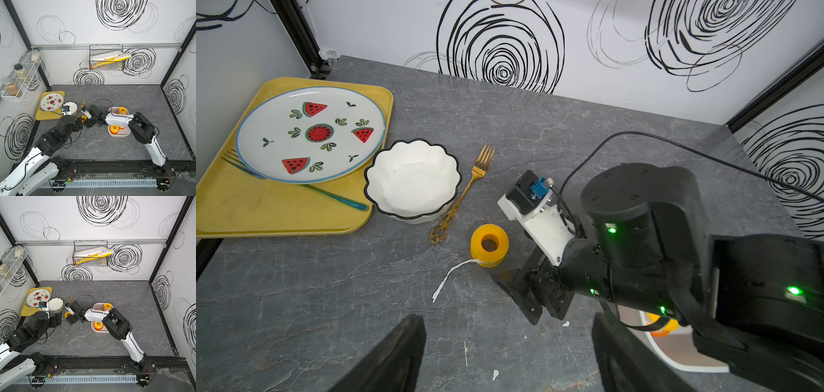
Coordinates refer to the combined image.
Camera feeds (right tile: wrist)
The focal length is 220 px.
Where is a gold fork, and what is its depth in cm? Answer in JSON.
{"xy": [464, 193], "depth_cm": 38.9}
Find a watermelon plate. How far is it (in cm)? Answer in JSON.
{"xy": [311, 135], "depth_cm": 37.7}
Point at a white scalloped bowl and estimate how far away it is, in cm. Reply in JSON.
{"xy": [413, 180], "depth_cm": 37.5}
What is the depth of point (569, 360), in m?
0.301
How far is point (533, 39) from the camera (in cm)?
51.8
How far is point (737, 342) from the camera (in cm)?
13.0
